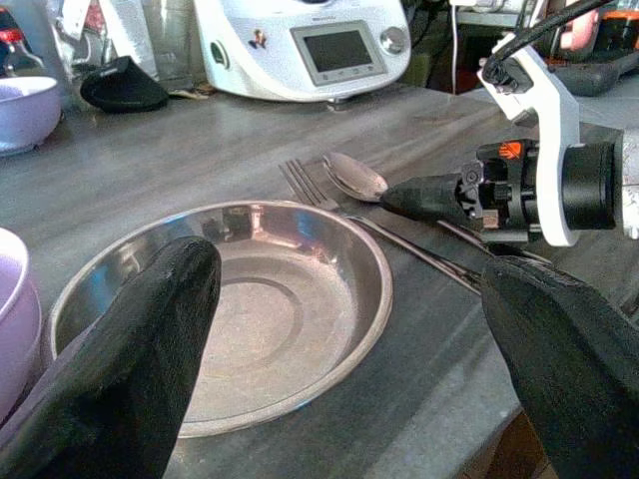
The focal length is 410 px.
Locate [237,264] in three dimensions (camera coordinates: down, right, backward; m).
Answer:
(0.016, -0.051, -0.244)

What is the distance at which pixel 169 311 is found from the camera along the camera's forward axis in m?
0.069

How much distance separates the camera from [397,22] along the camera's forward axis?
1.928 ft

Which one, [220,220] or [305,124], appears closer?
[220,220]

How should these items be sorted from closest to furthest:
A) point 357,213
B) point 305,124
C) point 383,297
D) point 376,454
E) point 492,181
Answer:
point 376,454
point 383,297
point 492,181
point 357,213
point 305,124

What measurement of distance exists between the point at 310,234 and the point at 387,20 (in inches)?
18.51

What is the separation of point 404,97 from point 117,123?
1.291ft

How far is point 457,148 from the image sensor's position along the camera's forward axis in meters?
0.409

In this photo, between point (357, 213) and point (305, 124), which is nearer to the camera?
point (357, 213)

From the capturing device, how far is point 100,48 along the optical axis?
550 mm

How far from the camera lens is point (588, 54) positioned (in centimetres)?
65.9

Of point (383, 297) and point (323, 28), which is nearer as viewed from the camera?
point (383, 297)

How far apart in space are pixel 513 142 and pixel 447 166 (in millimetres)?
153

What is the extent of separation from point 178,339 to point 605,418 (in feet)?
0.231

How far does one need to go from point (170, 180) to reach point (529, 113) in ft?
0.987

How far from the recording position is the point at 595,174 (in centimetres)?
19.0

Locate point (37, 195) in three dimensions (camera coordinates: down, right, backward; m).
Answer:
(-0.040, -0.258, -0.363)

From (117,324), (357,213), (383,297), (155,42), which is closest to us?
(117,324)

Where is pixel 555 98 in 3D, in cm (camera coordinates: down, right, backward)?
(-7.2, 11.9, -20.3)

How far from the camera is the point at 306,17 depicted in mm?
527

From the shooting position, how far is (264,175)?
374 mm

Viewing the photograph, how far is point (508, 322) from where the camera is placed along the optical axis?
0.088m
